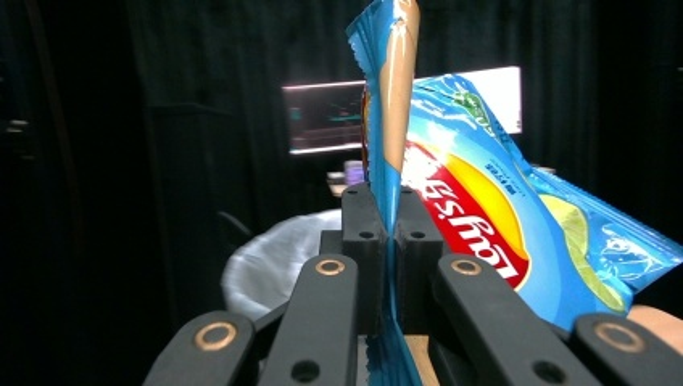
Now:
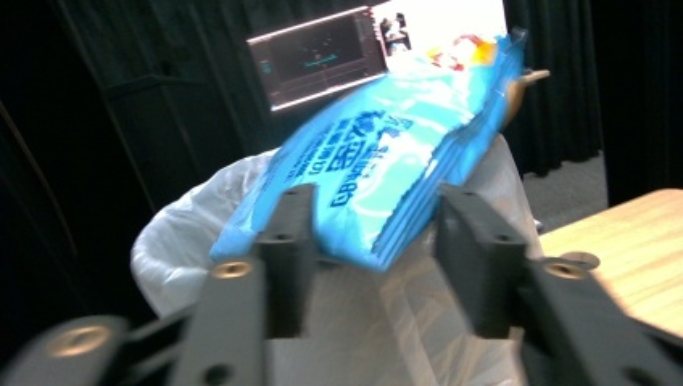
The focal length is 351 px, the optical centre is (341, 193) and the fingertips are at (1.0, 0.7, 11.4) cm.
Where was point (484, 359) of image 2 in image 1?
out of view
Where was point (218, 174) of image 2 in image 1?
[280, 228]
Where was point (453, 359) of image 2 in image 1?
out of view
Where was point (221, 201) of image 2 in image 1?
[280, 253]
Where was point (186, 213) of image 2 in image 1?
[254, 258]
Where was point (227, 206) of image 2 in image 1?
[283, 256]
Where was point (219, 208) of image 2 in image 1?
[277, 256]
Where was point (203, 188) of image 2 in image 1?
[270, 240]
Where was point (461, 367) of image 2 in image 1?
out of view
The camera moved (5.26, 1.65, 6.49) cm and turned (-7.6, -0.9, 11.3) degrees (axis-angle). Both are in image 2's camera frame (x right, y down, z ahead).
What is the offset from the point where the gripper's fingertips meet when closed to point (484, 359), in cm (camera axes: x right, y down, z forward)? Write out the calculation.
Same point in image 1: out of view, so can't triangulate
Depth: about 15.4 cm
Right of the camera = (x - centre x) * depth / focal length = (484 - 341) * 15.4 / 351 = 6.3 cm
Down from the camera = (y - centre y) * depth / focal length = (359 - 193) * 15.4 / 351 = 7.3 cm
Offset = (right, down, depth) - fingertips = (6.3, 7.3, 15.4) - (1.0, 0.7, 11.4) = (5.3, 6.6, 4.0) cm
Is that point where the fingertips would close? no
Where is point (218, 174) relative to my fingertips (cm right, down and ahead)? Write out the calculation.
Same point in image 1: (280, 228)
Lens distortion: small
Corrected for the turn = (280, 228) rotated by (7.6, 0.9, -11.3) degrees = (289, 192)
Parallax in x = 289 - 218 = 71 px
Pixels from centre = 289 - 341 = -52 px
Depth = (focal length * move right - pixels from centre * move ahead) / parallax = (351 * 5.26 - (-52) * 6.49) / 71 = (1846.26 - (-337.48)) / 71 = 2183.74 / 71 = 30.8 cm
Right of the camera = (x - centre x) * depth / focal length = (218 - 341) * 30.8 / 351 = -10.8 cm
Down from the camera = (y - centre y) * depth / focal length = (174 - 193) * 30.8 / 351 = -1.7 cm
Offset = (right, down, depth) - fingertips = (-10.8, -1.7, 30.8) - (1.0, 0.7, 11.4) = (-11.8, -2.4, 19.4) cm
Is that point where the fingertips would close? no
